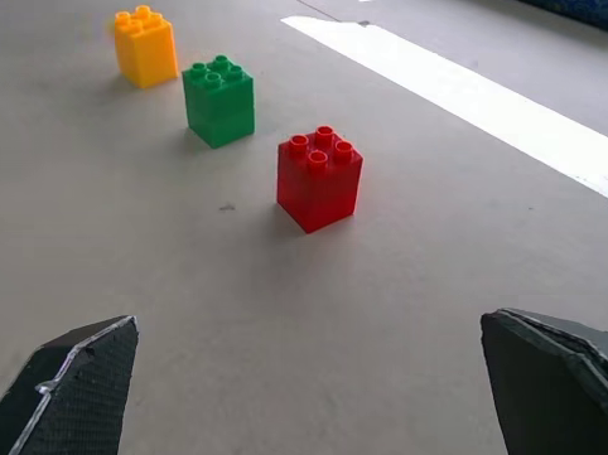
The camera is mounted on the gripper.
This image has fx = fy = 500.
**Depth to the red cube at (319, 179), please.**
21.5 centimetres

**To pick up the red cube at (319, 179), how wide is it across?**
3.8 centimetres

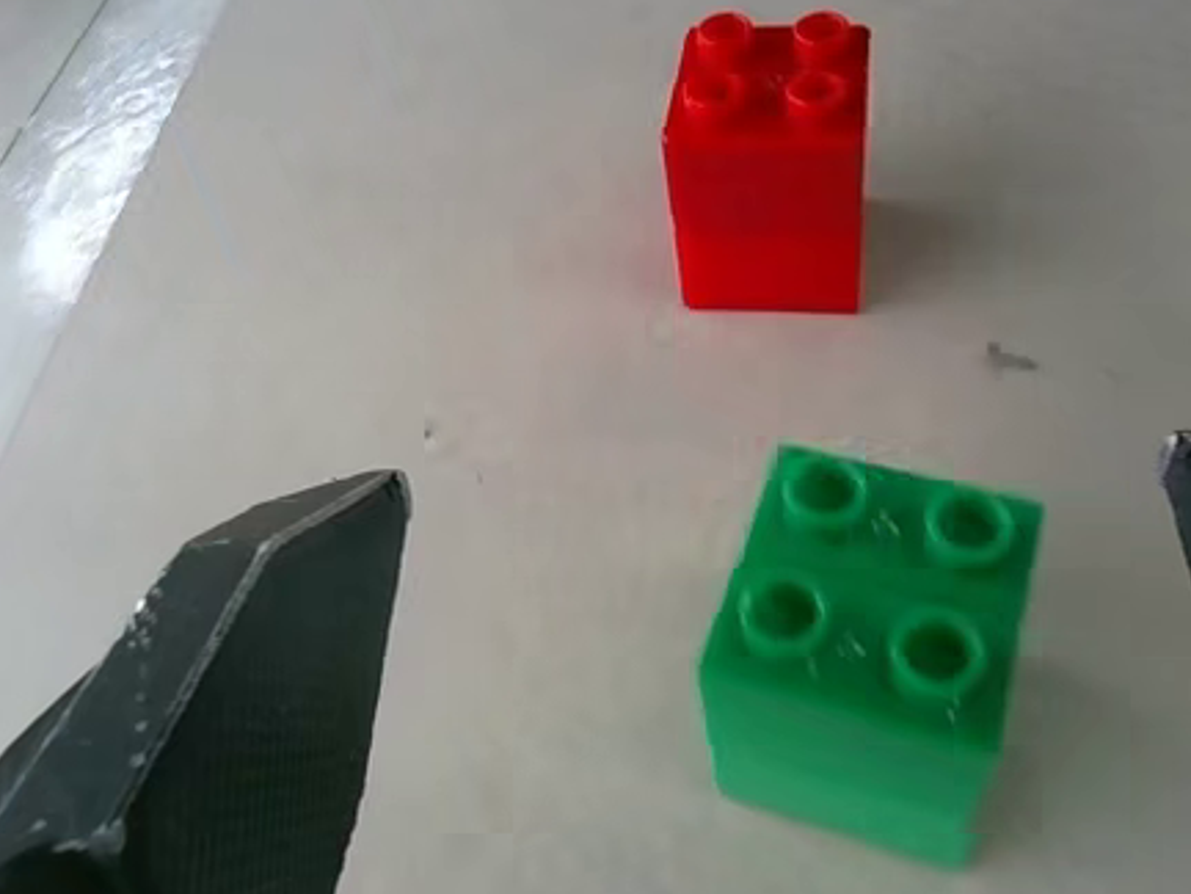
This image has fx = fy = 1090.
**Depth to the green cube at (869, 652), please.**
11.4 centimetres

**To pick up the green cube at (869, 652), how wide is it across?**
3.1 centimetres

